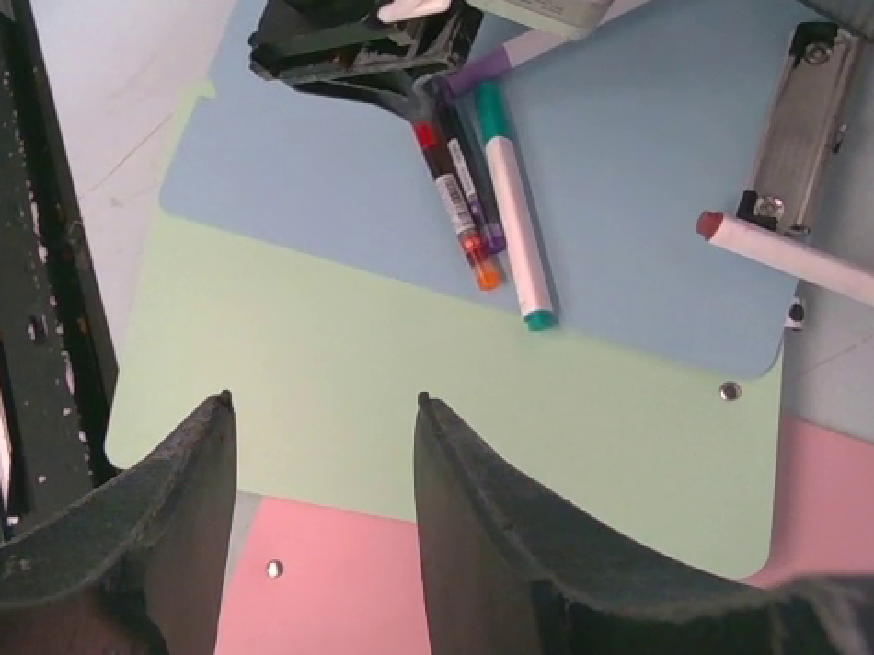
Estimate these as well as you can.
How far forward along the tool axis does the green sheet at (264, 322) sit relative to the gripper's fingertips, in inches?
6.7 inches

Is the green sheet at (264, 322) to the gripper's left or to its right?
Left

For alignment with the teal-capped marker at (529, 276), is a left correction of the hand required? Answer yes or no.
No

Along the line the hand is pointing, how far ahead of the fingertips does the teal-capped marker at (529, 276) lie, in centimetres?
15.5 centimetres

